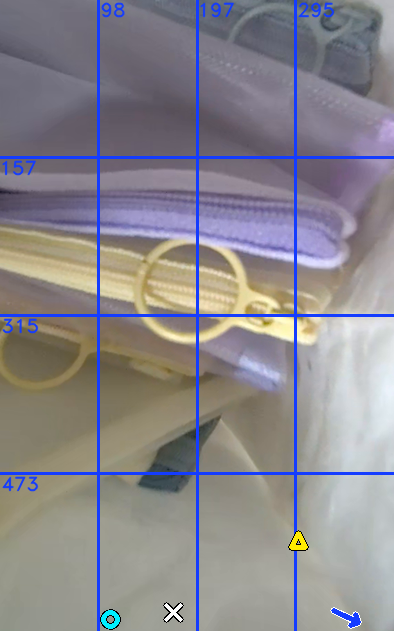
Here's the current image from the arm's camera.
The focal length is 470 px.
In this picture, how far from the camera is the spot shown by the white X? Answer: 3.8 inches.
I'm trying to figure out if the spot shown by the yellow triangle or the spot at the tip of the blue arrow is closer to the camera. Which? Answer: The spot at the tip of the blue arrow.
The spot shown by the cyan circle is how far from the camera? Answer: 3.6 inches.
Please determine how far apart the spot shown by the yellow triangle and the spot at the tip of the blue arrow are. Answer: 1.2 inches.
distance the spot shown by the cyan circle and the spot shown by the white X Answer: 0.4 inches.
